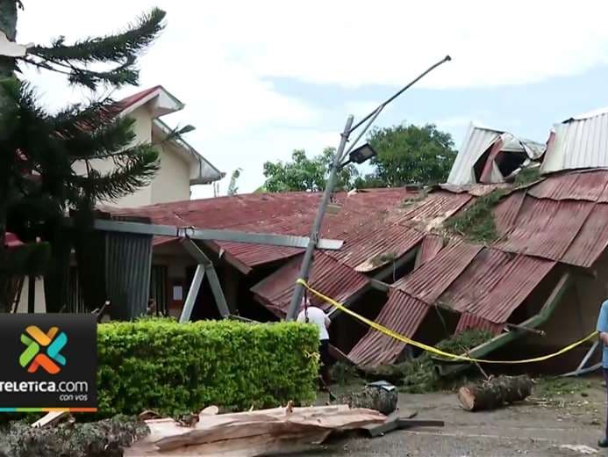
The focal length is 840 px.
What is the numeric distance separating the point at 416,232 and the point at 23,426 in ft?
33.5

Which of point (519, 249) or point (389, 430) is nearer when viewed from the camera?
point (389, 430)

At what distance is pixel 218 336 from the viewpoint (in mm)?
7821

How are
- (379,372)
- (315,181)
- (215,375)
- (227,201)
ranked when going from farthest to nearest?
1. (315,181)
2. (227,201)
3. (379,372)
4. (215,375)

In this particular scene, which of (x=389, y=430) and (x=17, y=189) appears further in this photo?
(x=17, y=189)

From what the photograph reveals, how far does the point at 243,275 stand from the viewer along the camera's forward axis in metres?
16.5

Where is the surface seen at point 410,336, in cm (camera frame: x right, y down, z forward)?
(164, 166, 1293)

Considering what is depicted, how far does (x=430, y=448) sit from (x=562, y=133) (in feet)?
34.8

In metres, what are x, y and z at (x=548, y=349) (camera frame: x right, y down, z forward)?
(4.21, 2.07, 14.35)

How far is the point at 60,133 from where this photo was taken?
1038 cm

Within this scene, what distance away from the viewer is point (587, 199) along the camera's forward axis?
13.7 metres

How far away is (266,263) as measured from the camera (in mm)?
15140

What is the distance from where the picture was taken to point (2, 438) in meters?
5.78

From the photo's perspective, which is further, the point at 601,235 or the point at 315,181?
the point at 315,181

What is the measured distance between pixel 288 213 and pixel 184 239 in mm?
6410

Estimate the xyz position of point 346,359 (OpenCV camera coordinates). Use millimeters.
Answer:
(654, 2037, 12994)

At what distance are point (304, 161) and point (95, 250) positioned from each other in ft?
85.5

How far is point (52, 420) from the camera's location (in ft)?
20.0

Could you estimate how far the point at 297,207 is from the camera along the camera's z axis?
18268mm

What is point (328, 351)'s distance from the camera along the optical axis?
12.7m

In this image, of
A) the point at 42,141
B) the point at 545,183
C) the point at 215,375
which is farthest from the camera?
the point at 545,183

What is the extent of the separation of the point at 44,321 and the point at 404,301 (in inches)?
329

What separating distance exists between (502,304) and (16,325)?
8266 millimetres
